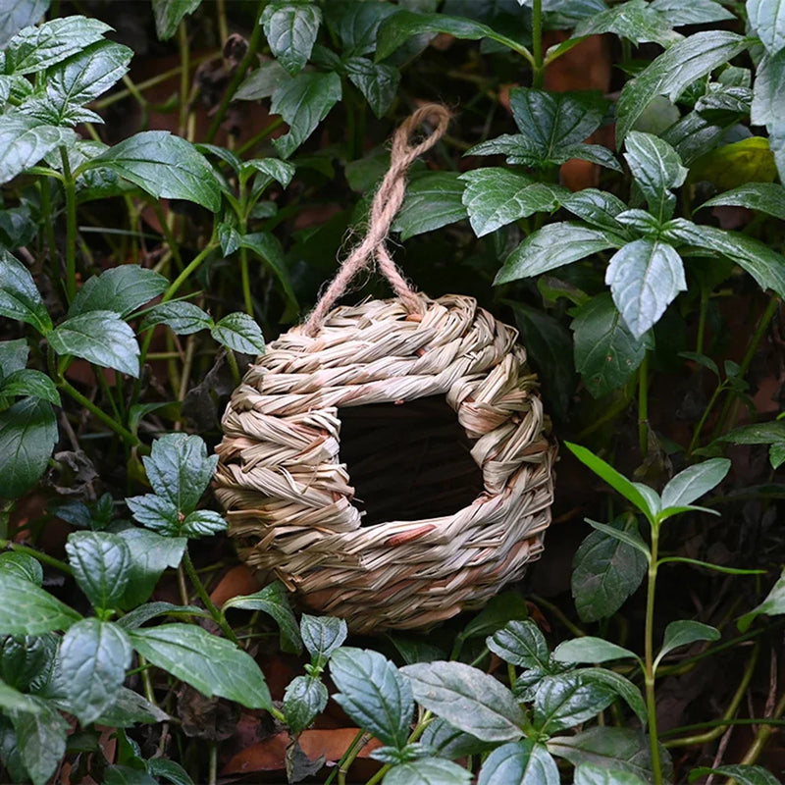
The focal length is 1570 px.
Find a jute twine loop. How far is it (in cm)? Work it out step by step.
Position in the image: (385, 218)
Edge pixels: (312, 336), (434, 104)
Apparent size = √((434 − 312)² + (336 − 104)²) = 262 px
Real size ≈ 9.2 cm
Depth = focal length × real size ÷ apparent size = 1570 × 9.2 ÷ 262 = 55.1 cm
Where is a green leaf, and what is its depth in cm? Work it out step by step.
Position in the image: (204, 662)
Edge pixels: (130, 630), (269, 694)
Apparent size = √((269 − 130)² + (694 − 630)²) = 153 px
Real size ≈ 4.3 cm
Depth = focal length × real size ÷ apparent size = 1570 × 4.3 ÷ 153 = 44.1 cm
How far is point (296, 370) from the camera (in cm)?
53.2
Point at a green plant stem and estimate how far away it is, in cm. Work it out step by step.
Position in the image: (70, 228)
Edge pixels: (64, 147), (70, 302)
Apparent size = √((70 − 64)² + (302 − 147)²) = 155 px
Real size ≈ 5.2 cm
Depth = focal length × real size ÷ apparent size = 1570 × 5.2 ÷ 155 = 52.7 cm
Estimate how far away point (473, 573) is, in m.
0.524
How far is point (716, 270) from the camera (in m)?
0.551
